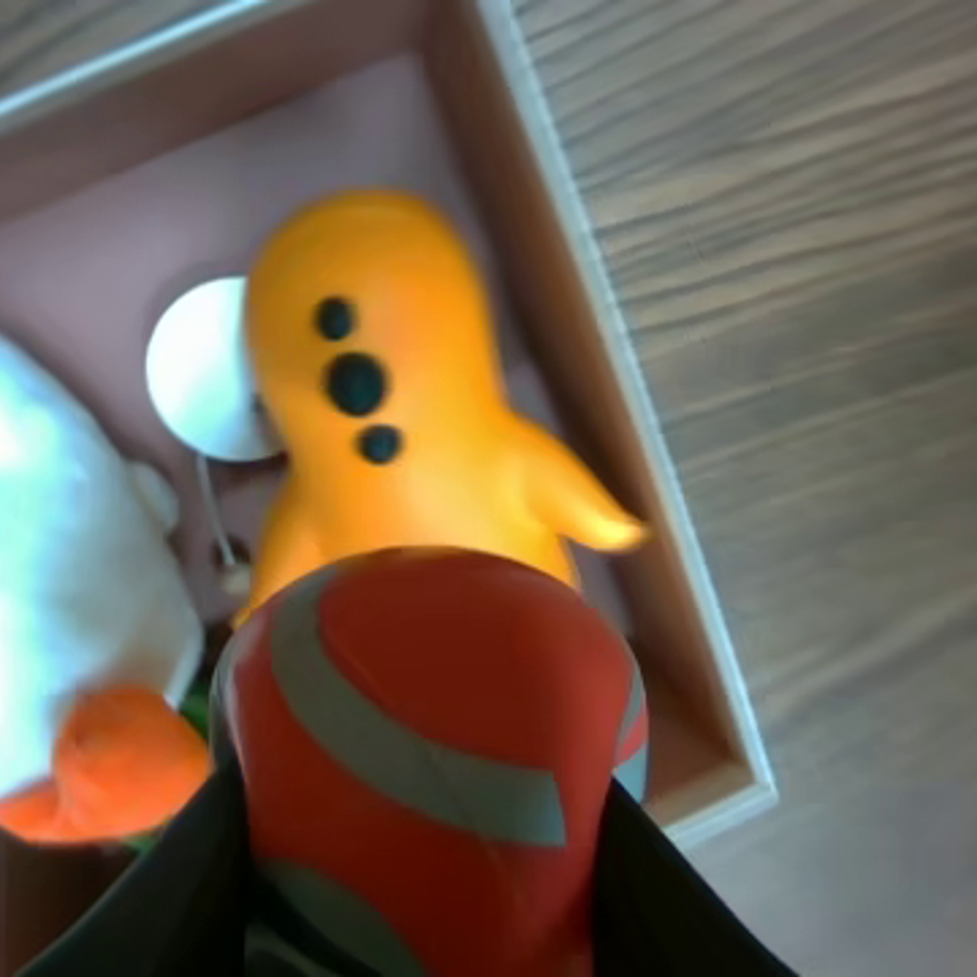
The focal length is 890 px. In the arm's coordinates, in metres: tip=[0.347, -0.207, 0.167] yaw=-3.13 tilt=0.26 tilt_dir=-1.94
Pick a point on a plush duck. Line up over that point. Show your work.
Plush duck: pixel (23, 622)
Where the gripper would land: (418, 803)
Offset right in the picture ≈ -0.078 m
Offset up in the picture ≈ -0.018 m (as if seen from straight overhead; perspective puts the point's pixel above the landing spot)
Picture right, in the arm's axes = (cos(yaw), sin(yaw)) = (cos(-3.13), sin(-3.13)) = (-1.000, -0.012)
Picture up, in the arm's axes = (-sin(yaw), cos(yaw)) = (0.012, -1.000)
Move = offset right * picture right + offset up * picture up = -0.078 * (-1.000, -0.012) + (-0.018) * (0.012, -1.000) = (0.078, 0.019) m
Goal = tip + move = (0.347, -0.207) + (0.078, 0.019) = (0.425, -0.188) m
Distance to move = sqrt(0.078^2 + 0.019^2) = 0.080 m
Already lined up (within 0.02 m)? 0.080 >= 0.02, so no
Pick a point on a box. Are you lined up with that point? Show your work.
Box: pixel (93, 194)
Where the gripper would land: (418, 803)
Offset right in the picture ≈ -0.074 m
Offset up in the picture ≈ 0.081 m
Picture right, in the arm's axes = (cos(yaw), sin(yaw)) = (cos(-3.13), sin(-3.13)) = (-1.000, -0.012)
Picture up, in the arm's axes = (-sin(yaw), cos(yaw)) = (0.012, -1.000)
Move = offset right * picture right + offset up * picture up = -0.074 * (-1.000, -0.012) + 0.081 * (0.012, -1.000) = (0.075, -0.080) m
Goal = tip + move = (0.347, -0.207) + (0.075, -0.080) = (0.422, -0.287) m
Distance to move = sqrt(0.075^2 + (-0.080)^2) = 0.110 m
Lined up (within 0.02 m)? 0.110 >= 0.02, so no
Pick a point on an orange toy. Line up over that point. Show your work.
Orange toy: pixel (427, 470)
Where the gripper would land: (418, 803)
Offset right in the picture ≈ 0.011 m
Offset up in the picture ≈ 0.016 m
Picture right, in the arm's axes = (cos(yaw), sin(yaw)) = (cos(-3.13), sin(-3.13)) = (-1.000, -0.012)
Picture up, in the arm's axes = (-sin(yaw), cos(yaw)) = (0.012, -1.000)
Move = offset right * picture right + offset up * picture up = 0.011 * (-1.000, -0.012) + 0.016 * (0.012, -1.000) = (-0.011, -0.016) m
Goal = tip + move = (0.347, -0.207) + (-0.011, -0.016) = (0.336, -0.223) m
Distance to move = sqrt((-0.011)^2 + (-0.016)^2) = 0.019 m
Already lined up (within 0.02 m)? 0.019 < 0.02, so yes
